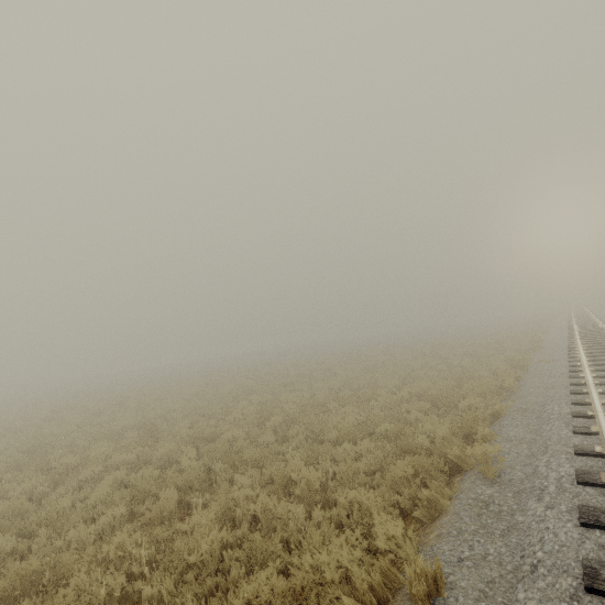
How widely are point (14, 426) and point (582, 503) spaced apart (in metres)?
22.4

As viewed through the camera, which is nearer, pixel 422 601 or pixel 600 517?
pixel 422 601

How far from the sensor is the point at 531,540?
3907mm

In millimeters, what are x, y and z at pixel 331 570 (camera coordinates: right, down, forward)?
(349, 3208, 4122)

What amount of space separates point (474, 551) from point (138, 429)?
44.7ft

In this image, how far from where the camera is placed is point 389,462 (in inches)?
296

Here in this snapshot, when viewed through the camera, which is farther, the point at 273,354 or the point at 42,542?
the point at 273,354

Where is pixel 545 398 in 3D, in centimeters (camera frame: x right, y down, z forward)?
(670, 270, 956)

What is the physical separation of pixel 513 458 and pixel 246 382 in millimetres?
17202

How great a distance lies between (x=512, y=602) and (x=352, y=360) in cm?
2537

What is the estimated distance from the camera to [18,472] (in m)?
10.4

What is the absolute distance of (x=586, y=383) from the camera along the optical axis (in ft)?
31.8

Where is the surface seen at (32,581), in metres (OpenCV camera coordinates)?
(-3.92, 4.07, 5.10)

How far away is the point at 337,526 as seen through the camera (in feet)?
18.3

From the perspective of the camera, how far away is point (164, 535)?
217 inches

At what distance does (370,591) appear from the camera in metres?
3.82

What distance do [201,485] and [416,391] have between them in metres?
8.54

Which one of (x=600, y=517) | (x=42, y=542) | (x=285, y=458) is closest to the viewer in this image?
(x=600, y=517)

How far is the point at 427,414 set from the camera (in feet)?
36.2

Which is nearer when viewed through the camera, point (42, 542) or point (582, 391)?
point (42, 542)

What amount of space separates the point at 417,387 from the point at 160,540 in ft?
32.2

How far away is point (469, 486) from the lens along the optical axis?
549cm

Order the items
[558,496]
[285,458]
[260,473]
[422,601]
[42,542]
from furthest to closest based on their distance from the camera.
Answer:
[285,458]
[260,473]
[42,542]
[558,496]
[422,601]
